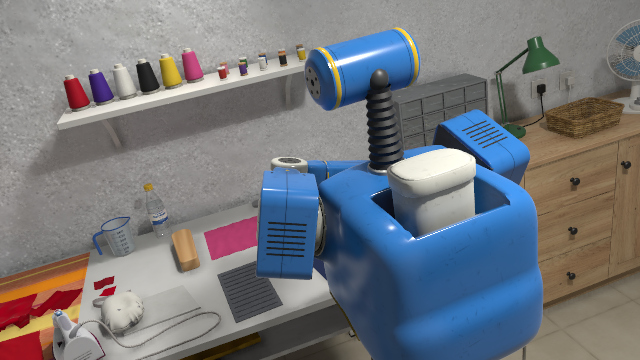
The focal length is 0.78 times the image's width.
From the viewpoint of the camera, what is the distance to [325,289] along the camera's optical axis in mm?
1453

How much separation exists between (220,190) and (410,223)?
1.36m

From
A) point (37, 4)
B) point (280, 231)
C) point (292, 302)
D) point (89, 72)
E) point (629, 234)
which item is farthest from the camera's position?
point (629, 234)

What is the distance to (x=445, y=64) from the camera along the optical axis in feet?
7.11

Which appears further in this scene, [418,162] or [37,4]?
[37,4]

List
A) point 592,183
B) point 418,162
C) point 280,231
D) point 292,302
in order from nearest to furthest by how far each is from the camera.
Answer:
1. point 418,162
2. point 280,231
3. point 292,302
4. point 592,183

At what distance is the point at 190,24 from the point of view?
1797 millimetres

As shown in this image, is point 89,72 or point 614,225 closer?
point 89,72

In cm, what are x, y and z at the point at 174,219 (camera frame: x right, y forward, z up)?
(-59.0, 203.5, -16.0)

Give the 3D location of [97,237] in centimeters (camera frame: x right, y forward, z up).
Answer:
(-87.0, 196.3, -22.5)

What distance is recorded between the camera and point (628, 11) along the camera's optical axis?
2.37 metres

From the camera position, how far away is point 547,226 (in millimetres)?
2118

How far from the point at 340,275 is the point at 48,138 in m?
1.35

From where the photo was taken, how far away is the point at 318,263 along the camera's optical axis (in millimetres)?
1578

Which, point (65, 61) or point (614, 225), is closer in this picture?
point (65, 61)

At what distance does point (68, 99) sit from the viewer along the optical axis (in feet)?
5.43

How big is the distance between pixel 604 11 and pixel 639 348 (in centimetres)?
149.4

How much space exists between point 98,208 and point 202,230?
40.9 centimetres

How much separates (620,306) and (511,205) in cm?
190.4

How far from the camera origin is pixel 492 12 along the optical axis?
214.9 cm

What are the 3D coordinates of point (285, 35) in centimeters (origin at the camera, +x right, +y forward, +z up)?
(-13.2, 191.4, 55.1)

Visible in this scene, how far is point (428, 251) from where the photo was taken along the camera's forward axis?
0.75 metres

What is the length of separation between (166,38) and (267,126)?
49.9 centimetres
